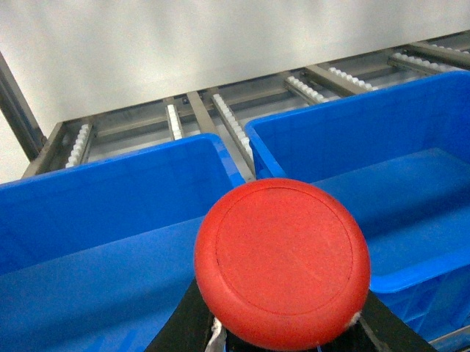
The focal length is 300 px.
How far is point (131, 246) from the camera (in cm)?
49.7
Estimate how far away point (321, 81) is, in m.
1.016
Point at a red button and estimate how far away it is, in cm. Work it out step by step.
Location: (283, 265)
Edges: (194, 264), (370, 264)
Span in the image = 370 − 194 = 176 px
True span ≈ 3.7 cm
Distance = focal length × true span / span in the image = 300 × 3.7 / 176 = 6.3 cm
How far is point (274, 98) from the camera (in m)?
1.105
